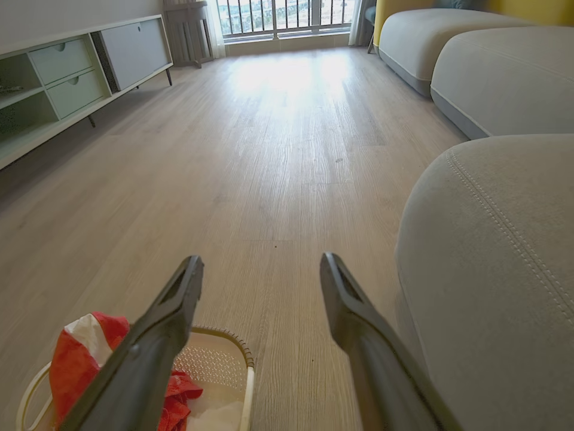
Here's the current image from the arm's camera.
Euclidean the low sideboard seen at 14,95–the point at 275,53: 2677 mm
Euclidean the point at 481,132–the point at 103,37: 1857 mm
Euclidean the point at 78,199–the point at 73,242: 290 mm
